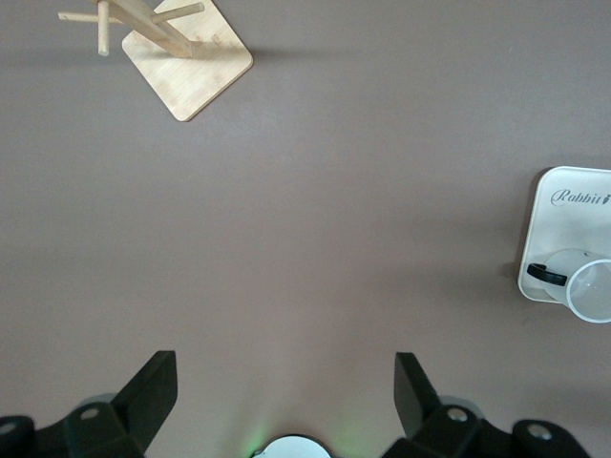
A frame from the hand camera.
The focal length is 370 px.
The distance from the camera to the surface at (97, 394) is 73.0 cm.
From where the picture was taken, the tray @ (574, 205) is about 58.3 cm away.
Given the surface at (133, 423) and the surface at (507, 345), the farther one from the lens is the surface at (507, 345).
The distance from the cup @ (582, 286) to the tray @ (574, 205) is 13.5 cm.
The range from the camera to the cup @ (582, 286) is 59.8 cm.
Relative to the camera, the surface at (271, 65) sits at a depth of 58.8 cm.
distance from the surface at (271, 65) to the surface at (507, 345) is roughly 61.7 cm
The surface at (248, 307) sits 66.7 cm from the camera.
